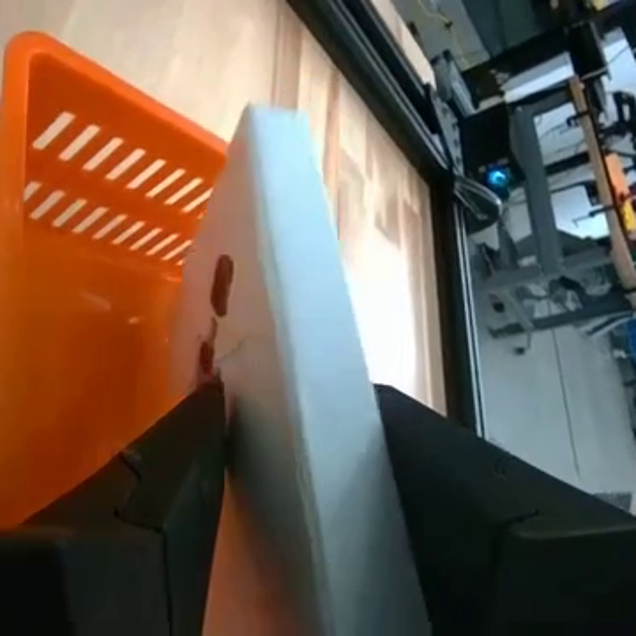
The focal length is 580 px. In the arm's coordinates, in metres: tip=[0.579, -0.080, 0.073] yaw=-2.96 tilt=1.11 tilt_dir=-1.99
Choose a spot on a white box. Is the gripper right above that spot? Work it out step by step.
White box: at (297, 336)
Where the gripper would land: (71, 468)
Offset right in the image ≈ -0.022 m (measured parallel to the ground, though from here the point appears right of the landing spot)
Offset up in the image ≈ 0.004 m
Image right, in the arm's axes = (cos(yaw), sin(yaw)) = (cos(-2.96), sin(-2.96)) = (-0.984, -0.181)
Image up, in the arm's axes = (-sin(yaw), cos(yaw)) = (0.181, -0.984)
Move = offset right × image right + offset up × image up = -0.022 × (-0.984, -0.181) + 0.004 × (0.181, -0.984) = (0.022, 0.000) m
Goal = tip + move = (0.579, -0.080) + (0.022, 0.000) = (0.601, -0.080) m
Distance to move = √(0.022² + 0.000²) = 0.022 m
Lined up (within 0.02 m)? 0.022 ≥ 0.02, so no
